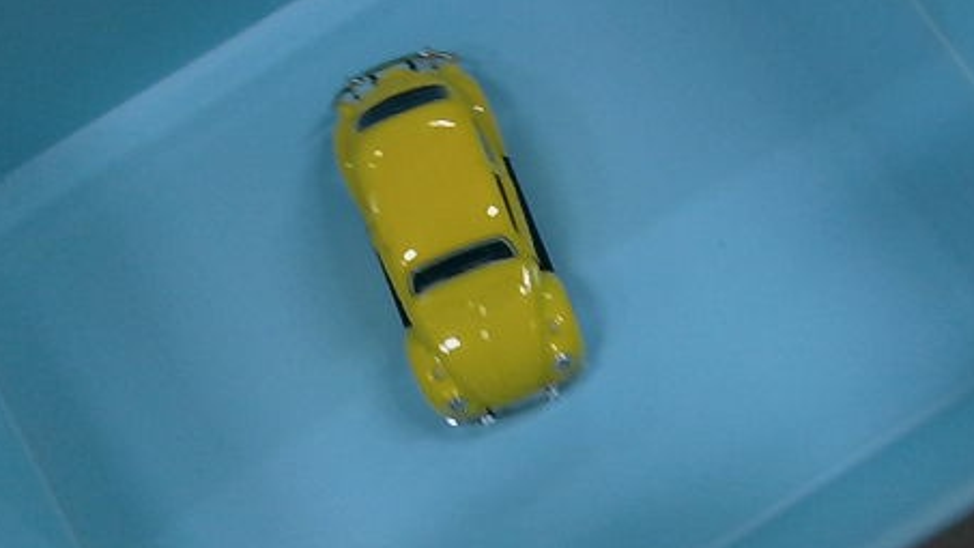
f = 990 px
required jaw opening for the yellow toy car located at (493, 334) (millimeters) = 43
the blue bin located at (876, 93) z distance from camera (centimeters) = 31.0
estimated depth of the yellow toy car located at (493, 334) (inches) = 10.6
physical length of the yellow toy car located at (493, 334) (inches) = 4.2
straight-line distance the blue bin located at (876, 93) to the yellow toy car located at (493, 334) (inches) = 5.7
